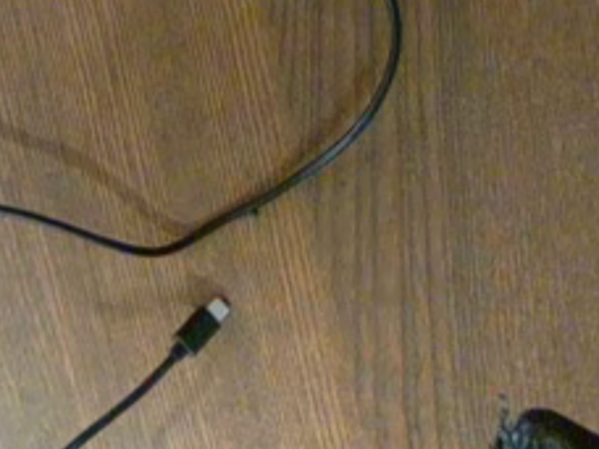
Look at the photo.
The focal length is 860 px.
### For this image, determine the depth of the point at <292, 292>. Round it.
approx. 0.32 m

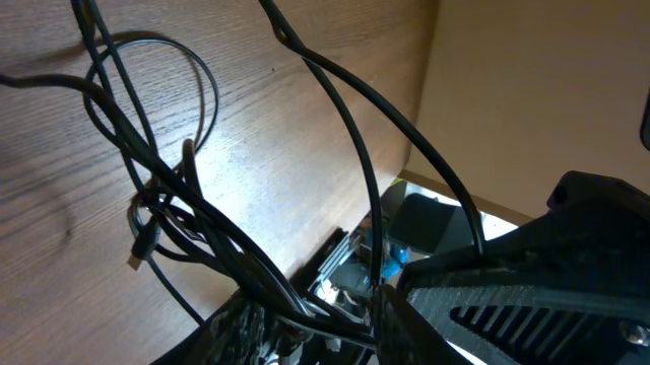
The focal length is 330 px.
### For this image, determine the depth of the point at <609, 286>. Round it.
approx. 0.09 m

